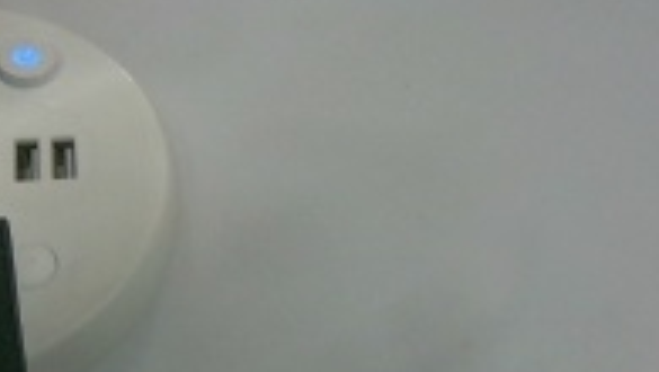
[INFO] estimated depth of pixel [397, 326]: 20.7 cm
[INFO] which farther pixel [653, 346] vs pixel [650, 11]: Pixel [650, 11]
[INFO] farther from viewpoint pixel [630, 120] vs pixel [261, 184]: Pixel [630, 120]
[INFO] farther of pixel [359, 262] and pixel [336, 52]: Pixel [336, 52]
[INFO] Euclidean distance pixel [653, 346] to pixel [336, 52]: 14.3 cm
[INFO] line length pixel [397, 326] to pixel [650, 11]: 20.1 cm
